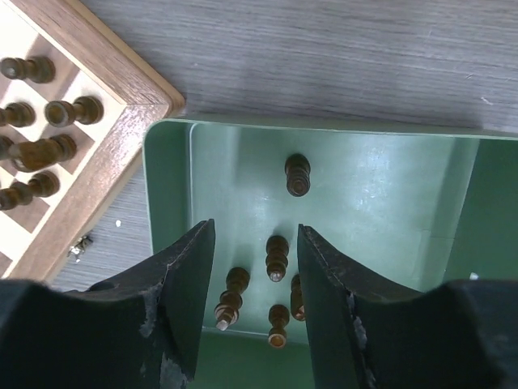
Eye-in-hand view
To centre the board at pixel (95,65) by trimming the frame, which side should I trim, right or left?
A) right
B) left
A

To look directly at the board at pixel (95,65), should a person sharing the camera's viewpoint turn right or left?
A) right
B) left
B

